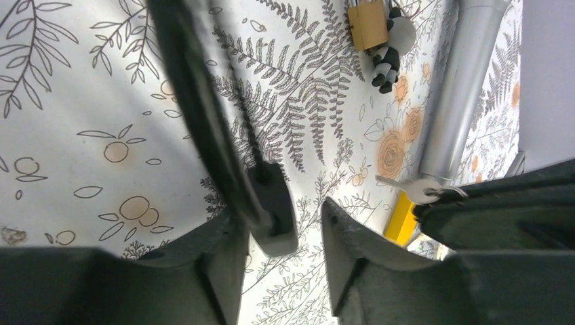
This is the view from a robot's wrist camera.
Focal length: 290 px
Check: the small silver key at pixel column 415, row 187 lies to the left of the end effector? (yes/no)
No
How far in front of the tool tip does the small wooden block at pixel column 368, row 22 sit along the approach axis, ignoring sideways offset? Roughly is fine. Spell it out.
Ten centimetres
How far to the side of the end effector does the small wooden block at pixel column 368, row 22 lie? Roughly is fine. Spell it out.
Right: five centimetres
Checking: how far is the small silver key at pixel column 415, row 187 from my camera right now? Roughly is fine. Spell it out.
Fourteen centimetres
